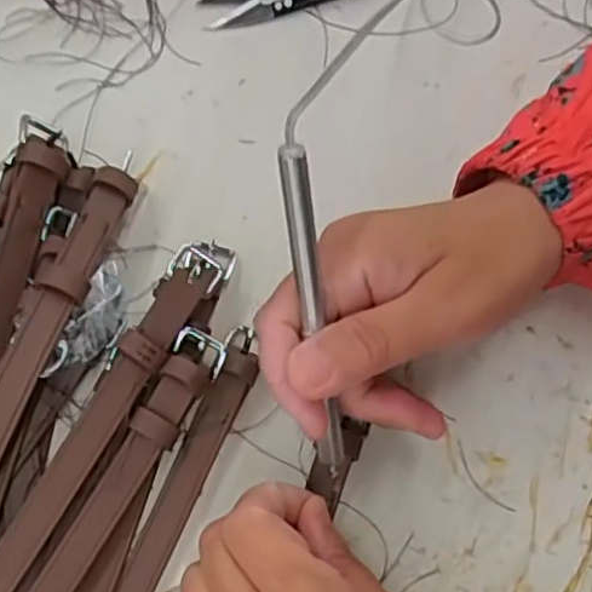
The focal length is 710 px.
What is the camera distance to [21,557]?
270 mm

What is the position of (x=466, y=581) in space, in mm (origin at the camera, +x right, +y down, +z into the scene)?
(70, 118, 280)

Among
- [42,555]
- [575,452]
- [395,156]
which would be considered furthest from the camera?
[395,156]

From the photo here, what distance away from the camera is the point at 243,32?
1.237 feet

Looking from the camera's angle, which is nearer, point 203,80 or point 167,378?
point 167,378

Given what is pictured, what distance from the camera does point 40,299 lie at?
292 mm

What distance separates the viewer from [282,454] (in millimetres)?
300

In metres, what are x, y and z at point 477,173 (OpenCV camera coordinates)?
(0.074, -0.048, 0.300)

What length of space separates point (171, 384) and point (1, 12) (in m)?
0.22

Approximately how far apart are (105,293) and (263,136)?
11.4cm

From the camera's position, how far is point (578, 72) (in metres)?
0.30

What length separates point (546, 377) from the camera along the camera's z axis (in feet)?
1.03

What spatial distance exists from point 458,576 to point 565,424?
0.267 ft

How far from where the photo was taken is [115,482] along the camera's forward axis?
0.921ft

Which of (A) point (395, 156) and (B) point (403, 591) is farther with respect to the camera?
(A) point (395, 156)

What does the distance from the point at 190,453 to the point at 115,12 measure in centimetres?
22.7

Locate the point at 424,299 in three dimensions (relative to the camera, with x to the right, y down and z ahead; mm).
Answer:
(43, 3, 242)

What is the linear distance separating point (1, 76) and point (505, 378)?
0.28 m

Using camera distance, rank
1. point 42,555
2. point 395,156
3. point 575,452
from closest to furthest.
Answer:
point 42,555
point 575,452
point 395,156

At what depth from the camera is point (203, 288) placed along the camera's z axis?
1.012 ft

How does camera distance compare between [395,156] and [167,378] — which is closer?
[167,378]

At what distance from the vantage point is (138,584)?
0.912ft
